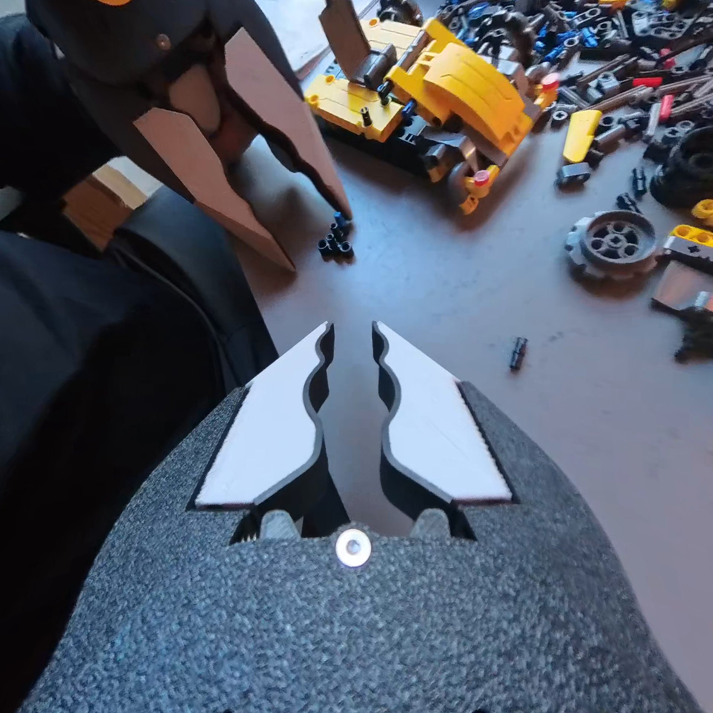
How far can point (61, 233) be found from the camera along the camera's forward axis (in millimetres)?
418

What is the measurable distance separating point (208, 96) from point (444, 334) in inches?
7.39

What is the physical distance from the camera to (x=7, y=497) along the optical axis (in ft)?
0.504

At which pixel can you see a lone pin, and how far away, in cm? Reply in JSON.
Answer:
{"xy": [518, 353], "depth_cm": 14.8}

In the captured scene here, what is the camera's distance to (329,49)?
25.8 cm

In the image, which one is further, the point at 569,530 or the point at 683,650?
the point at 683,650

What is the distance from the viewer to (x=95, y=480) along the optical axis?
0.188 meters

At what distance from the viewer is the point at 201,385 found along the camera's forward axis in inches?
10.22

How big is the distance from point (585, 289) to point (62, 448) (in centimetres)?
30.4

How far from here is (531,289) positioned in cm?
16.1

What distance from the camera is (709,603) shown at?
4.39 inches

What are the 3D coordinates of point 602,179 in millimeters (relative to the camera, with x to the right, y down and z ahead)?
(139, -100, 169)

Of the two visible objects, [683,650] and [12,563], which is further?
[12,563]

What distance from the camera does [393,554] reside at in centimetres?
5.1

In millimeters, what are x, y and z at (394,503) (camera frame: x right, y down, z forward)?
(10, 38, 76)

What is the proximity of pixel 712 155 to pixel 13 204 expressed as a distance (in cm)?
60.4

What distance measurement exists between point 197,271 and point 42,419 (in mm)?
207
